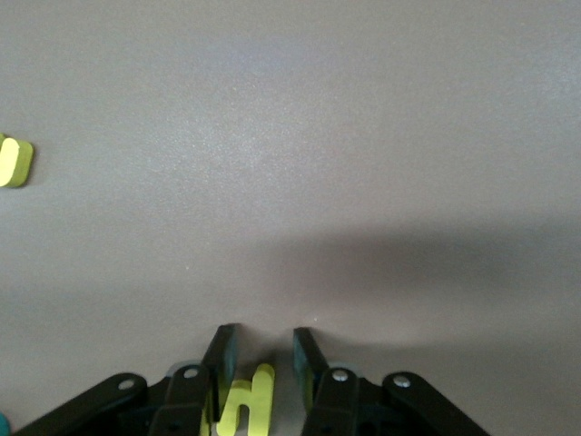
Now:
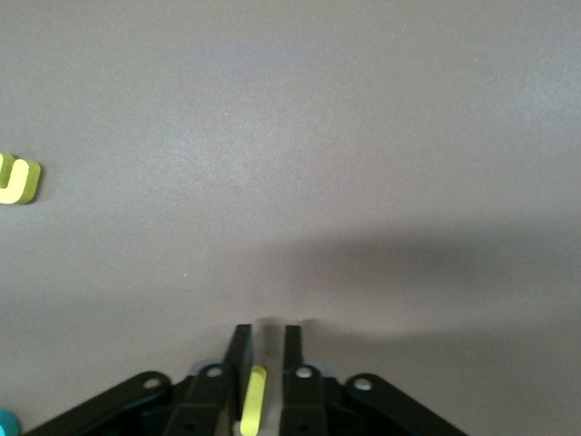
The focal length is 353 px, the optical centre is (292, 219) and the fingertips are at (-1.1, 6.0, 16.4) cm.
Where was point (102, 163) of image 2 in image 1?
[99, 143]
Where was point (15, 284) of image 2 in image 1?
[6, 275]
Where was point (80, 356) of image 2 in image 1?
[74, 354]
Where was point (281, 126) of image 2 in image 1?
[287, 120]
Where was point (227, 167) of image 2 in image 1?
[235, 148]
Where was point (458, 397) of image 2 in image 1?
[487, 409]
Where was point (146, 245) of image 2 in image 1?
[146, 234]
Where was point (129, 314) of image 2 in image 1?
[126, 310]
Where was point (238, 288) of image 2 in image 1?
[246, 283]
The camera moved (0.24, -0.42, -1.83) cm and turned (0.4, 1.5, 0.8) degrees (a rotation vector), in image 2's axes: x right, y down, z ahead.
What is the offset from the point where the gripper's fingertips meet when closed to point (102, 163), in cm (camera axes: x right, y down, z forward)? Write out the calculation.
In image 1: (99, 143)
Lens distortion: small
Corrected for the turn = (99, 143) rotated by (-0.4, -1.5, -0.8) degrees = (86, 147)
Shift in x = 86 − 102 = -16 px
Pixels from centre = 86 − 292 = -206 px
Depth = (focal length × move right − pixels from centre × move ahead) ÷ shift = (353 × 0.24 − (-206) × (-1.83)) ÷ (-16) = (84.72 − 376.98) ÷ (-16) = -292.26 ÷ (-16) = 18.3 cm
Right of the camera = (x − centre x) × depth ÷ focal length = (102 − 292) × 18.3 ÷ 353 = -9.8 cm
Down from the camera = (y − centre y) × depth ÷ focal length = (163 − 219) × 18.3 ÷ 353 = -2.9 cm
Offset = (right, down, depth) − fingertips = (-9.8, -2.9, 18.3) − (-1.1, 6.0, 16.4) = (-8.7, -8.9, 1.9) cm
Would the fingertips close on that exact spot? no
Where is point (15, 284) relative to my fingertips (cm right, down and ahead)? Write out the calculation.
In image 1: (6, 275)
Lens distortion: small
Corrected for the turn = (6, 275) rotated by (-0.4, -1.5, -0.8) degrees = (-9, 283)
Shift in x = -9 − 15 = -24 px
Pixels from centre = -9 − 292 = -301 px
Depth = (focal length × move right − pixels from centre × move ahead) ÷ shift = (353 × 0.24 − (-301) × (-1.83)) ÷ (-24) = (84.72 − 550.83) ÷ (-24) = -466.11 ÷ (-24) = 19.4 cm
Right of the camera ≈ -15.4 cm
Down from the camera ≈ 3.6 cm
Offset = (right, down, depth) − fingertips = (-15.4, 3.6, 19.4) − (-1.1, 6.0, 16.4) = (-14.3, -2.4, 3.0) cm
Would the fingertips close on that exact spot? no
